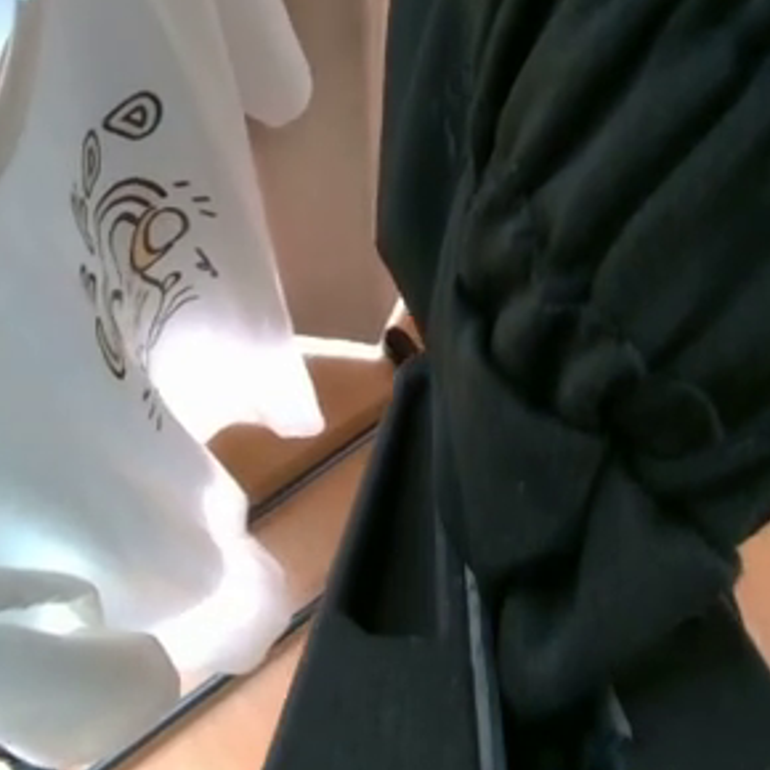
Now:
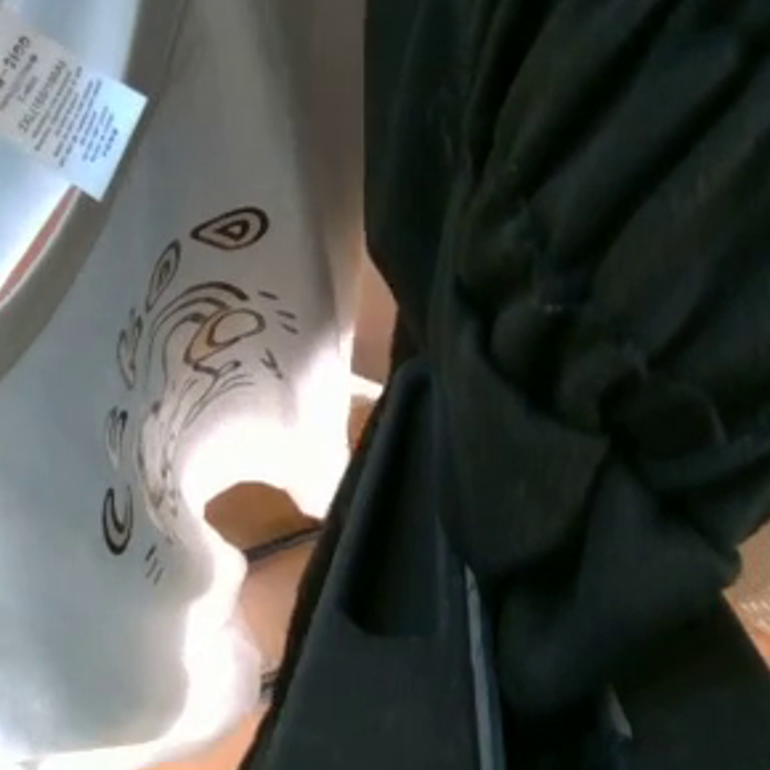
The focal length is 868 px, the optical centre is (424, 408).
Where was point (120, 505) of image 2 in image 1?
[110, 339]
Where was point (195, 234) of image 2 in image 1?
[106, 124]
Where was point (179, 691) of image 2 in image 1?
[206, 550]
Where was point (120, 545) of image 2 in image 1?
[119, 372]
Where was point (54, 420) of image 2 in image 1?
[40, 245]
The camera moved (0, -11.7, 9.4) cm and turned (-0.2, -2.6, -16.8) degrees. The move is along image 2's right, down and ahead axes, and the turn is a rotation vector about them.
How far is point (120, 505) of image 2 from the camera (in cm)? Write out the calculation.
Match in image 1: (110, 339)
Lens distortion: small
With the camera's turn undone = (110, 339) rotated by (0.2, 2.6, 16.8) degrees = (186, 256)
Parallax in y = 256 - 505 = -249 px
Pixels from centre = 256 - 408 = -152 px
Depth = (focal length * move down - pixels from centre * move ahead) / parallax = (868 * (-11.7) - (-152) * 9.4) / (-249) = (-10155.6 - (-1428.8)) / (-249) = -8726.8 / (-249) = 35.0 cm
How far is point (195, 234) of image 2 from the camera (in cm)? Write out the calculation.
Match in image 1: (106, 124)
Lens distortion: small
With the camera's turn undone = (106, 124) rotated by (0.2, 2.6, 16.8) degrees = (243, 51)
Parallax in y = 51 - 234 = -183 px
Pixels from centre = 51 - 408 = -357 px
Depth = (focal length * move down - pixels from centre * move ahead) / parallax = (868 * (-11.7) - (-357) * 9.4) / (-183) = (-10155.6 - (-3355.8)) / (-183) = -6799.8 / (-183) = 37.2 cm
